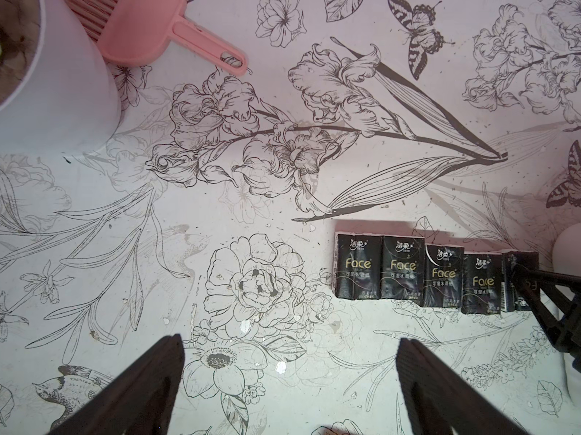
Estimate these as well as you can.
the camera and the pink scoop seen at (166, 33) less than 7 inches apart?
Nope.
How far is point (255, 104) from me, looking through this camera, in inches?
Looks like 10.2 inches.
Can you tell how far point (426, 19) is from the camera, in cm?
27.8 centimetres from the camera.
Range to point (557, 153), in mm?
I'd say 295 millimetres.
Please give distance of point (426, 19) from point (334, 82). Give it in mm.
That's roughly 133 millimetres.
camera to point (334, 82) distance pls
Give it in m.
Looks like 0.268 metres.
